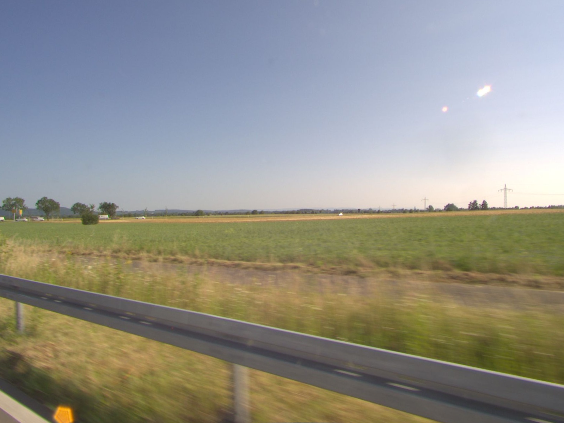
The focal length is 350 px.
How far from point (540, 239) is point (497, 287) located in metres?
8.12

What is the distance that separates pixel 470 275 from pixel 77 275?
907 centimetres

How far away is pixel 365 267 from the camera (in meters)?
9.86

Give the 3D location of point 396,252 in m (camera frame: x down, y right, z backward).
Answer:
(1.25, 3.60, -10.65)

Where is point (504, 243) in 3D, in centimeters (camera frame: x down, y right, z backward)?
(116, 839, -1254)

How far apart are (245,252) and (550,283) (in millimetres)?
9535

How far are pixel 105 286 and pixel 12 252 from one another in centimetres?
584

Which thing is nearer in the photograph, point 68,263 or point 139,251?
point 68,263

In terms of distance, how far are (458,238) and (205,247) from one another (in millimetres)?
12190

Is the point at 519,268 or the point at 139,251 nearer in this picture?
the point at 519,268

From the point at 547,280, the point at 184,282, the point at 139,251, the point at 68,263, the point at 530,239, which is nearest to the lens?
the point at 184,282

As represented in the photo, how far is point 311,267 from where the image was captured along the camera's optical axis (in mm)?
10550

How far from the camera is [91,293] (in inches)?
280

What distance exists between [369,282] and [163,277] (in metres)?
4.75

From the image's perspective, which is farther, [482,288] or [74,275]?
[74,275]

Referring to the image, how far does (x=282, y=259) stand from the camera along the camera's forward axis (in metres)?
12.2

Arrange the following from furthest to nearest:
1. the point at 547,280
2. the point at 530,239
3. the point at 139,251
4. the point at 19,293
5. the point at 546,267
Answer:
the point at 139,251 → the point at 530,239 → the point at 546,267 → the point at 547,280 → the point at 19,293

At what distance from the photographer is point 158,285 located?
708cm

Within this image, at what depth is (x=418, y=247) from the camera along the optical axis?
1238 cm

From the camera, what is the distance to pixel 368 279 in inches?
351

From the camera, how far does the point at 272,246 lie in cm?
1614

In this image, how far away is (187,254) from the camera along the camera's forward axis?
577 inches

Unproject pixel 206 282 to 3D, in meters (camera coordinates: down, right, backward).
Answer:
(1.27, -1.39, -6.48)
